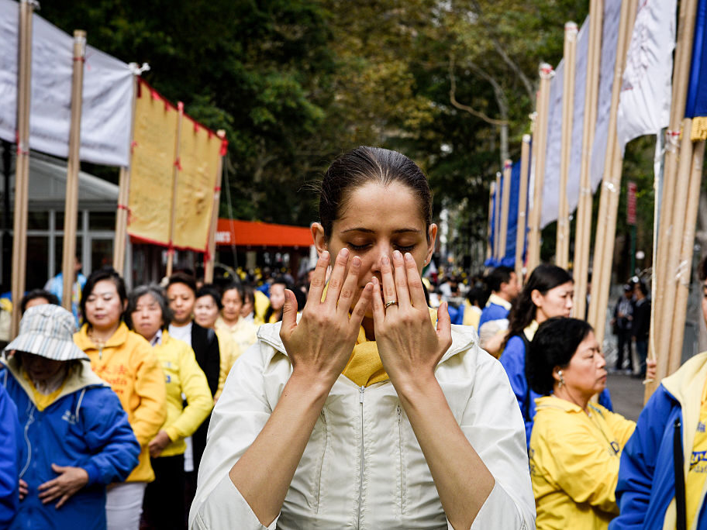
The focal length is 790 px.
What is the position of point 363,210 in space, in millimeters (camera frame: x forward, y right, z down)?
(1905, 23, -132)

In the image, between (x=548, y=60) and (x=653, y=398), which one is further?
(x=548, y=60)

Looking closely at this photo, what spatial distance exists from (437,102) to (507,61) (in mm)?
5320

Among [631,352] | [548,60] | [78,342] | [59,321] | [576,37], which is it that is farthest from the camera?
[548,60]

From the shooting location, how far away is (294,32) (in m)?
22.3

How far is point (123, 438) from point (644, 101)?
3.54 m

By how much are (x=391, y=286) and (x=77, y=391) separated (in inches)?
105

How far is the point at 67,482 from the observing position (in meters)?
3.83

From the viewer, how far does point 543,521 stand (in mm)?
3457

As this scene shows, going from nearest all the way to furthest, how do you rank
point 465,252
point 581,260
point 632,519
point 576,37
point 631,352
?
point 632,519 → point 581,260 → point 576,37 → point 631,352 → point 465,252

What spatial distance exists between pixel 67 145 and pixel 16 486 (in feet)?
12.1

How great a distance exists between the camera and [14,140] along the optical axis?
5.54 m

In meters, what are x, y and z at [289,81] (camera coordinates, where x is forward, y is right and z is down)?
(20.14, -1.62, -4.66)

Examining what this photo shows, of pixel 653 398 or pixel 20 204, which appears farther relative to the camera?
pixel 20 204

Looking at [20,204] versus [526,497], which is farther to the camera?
[20,204]

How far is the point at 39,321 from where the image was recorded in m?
3.81

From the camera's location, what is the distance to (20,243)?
531cm

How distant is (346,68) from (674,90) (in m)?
20.8

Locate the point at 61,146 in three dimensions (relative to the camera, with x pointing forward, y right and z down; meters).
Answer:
(6.14, -2.25, -0.91)

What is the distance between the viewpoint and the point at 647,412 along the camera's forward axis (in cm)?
316

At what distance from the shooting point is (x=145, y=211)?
826 centimetres

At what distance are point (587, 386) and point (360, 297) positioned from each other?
7.43 feet

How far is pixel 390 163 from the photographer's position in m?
1.99
